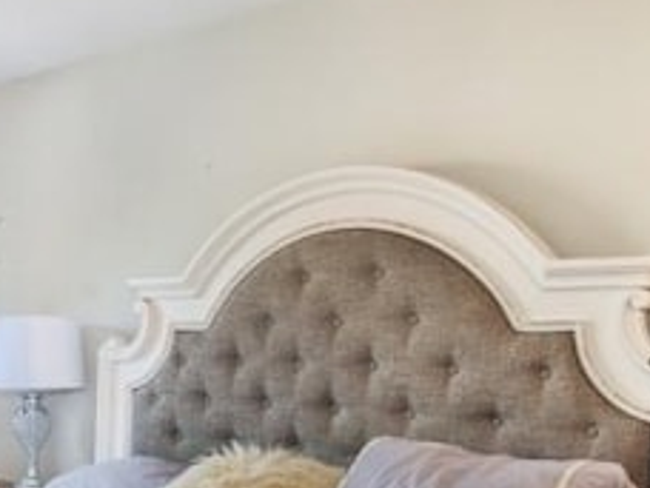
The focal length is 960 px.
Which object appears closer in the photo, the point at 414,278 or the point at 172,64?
the point at 414,278

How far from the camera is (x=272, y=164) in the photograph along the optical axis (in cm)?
312

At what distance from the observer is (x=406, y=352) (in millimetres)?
2578

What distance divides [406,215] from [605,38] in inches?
24.3

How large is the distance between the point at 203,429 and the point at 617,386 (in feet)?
3.87

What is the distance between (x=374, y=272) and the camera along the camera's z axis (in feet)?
8.75

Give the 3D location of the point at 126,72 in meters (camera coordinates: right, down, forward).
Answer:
(-0.72, -0.61, 3.51)

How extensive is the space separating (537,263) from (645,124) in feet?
1.34

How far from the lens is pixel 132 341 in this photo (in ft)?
10.7

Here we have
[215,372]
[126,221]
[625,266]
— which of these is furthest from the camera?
[126,221]

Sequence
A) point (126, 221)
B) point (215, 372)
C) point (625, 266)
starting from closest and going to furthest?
point (625, 266)
point (215, 372)
point (126, 221)

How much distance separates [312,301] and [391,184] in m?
0.38

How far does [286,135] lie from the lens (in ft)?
10.2

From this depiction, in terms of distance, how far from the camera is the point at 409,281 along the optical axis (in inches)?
102

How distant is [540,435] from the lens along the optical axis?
237 cm

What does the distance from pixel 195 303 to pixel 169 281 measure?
0.12 metres

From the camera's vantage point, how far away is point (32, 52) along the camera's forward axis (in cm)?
356

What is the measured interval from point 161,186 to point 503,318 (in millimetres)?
1381

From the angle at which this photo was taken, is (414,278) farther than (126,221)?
No

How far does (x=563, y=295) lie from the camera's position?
2.44 meters

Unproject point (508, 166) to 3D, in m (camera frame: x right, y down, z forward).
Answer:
(0.46, -0.19, 2.70)

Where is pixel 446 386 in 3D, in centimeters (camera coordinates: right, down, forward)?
(30, 37, 251)

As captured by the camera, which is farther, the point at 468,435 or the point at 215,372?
the point at 215,372
